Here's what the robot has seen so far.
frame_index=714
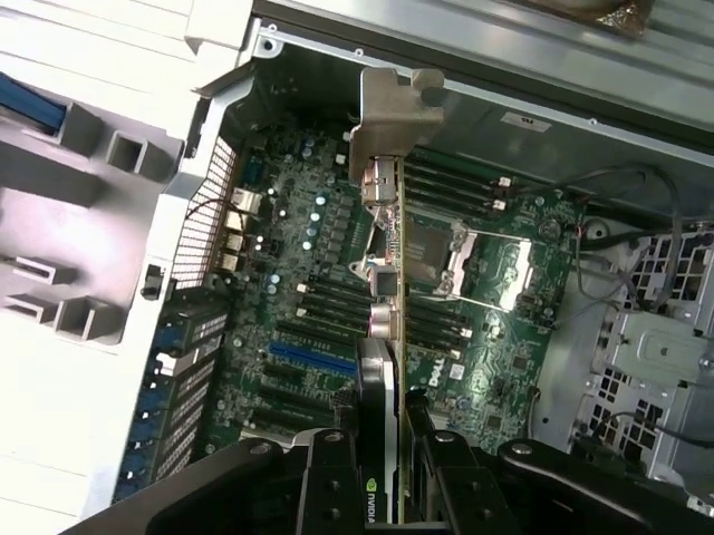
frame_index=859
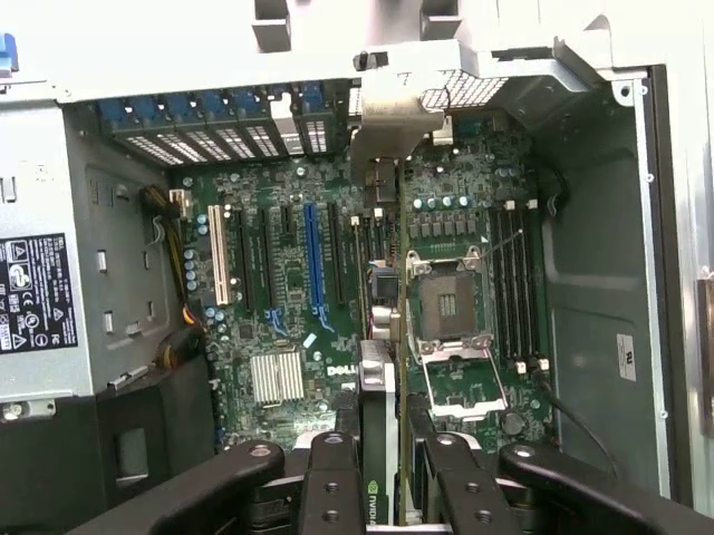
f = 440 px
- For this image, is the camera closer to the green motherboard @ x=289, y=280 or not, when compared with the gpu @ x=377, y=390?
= no
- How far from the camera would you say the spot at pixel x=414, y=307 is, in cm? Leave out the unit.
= 39.5
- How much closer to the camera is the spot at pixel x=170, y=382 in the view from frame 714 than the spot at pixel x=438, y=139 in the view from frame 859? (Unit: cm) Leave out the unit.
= 7.9
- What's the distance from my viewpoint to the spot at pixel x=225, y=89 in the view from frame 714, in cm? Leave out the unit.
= 25.6
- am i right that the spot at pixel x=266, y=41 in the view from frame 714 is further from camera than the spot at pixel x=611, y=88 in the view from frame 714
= no
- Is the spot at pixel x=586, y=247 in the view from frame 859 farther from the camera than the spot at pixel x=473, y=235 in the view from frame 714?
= no
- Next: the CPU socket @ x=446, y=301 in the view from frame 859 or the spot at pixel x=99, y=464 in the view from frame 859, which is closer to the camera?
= spot at pixel x=99, y=464 in the view from frame 859
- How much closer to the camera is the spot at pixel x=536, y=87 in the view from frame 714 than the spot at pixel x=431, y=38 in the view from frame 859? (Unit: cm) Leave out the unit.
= 14.8
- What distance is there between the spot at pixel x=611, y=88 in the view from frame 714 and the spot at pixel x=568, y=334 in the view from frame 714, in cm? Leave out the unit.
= 24.1
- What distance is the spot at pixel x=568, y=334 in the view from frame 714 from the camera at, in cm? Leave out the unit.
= 40.9
